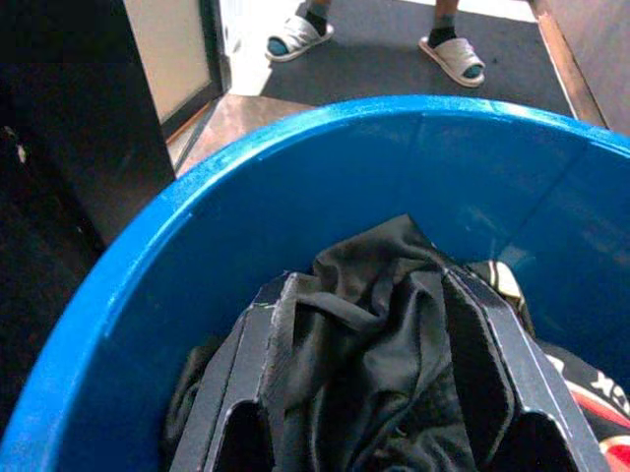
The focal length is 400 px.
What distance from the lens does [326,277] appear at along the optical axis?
9.28 inches

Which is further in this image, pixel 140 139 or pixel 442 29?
pixel 442 29

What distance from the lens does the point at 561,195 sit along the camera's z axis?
8.78 inches

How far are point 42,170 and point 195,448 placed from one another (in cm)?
16.6

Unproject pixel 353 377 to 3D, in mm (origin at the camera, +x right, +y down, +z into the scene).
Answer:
(16, 63, 180)

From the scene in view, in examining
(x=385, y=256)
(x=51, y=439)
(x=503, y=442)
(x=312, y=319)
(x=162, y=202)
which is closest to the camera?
(x=503, y=442)

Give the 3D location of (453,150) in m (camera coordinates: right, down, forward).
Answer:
(0.072, -0.046, 0.216)

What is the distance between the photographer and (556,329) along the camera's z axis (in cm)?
26.6

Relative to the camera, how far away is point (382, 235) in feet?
0.797

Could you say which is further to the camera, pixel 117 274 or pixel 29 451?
pixel 117 274

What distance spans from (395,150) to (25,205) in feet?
0.560

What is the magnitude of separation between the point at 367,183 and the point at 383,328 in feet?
0.255

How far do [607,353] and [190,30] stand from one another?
36.37 inches

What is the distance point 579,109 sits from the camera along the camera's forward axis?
3.669 ft

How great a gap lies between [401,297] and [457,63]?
1.138m

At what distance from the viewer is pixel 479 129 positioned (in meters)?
0.207

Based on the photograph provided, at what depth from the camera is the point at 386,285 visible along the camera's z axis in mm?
214

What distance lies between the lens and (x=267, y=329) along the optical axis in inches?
3.25

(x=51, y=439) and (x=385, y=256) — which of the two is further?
(x=385, y=256)

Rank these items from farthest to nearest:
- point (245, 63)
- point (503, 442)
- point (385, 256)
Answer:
point (245, 63) → point (385, 256) → point (503, 442)

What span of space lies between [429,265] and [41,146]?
203 millimetres

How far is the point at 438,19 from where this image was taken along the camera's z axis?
1.170 metres

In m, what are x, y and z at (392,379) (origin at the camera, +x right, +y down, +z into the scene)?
(0.032, 0.062, 0.176)
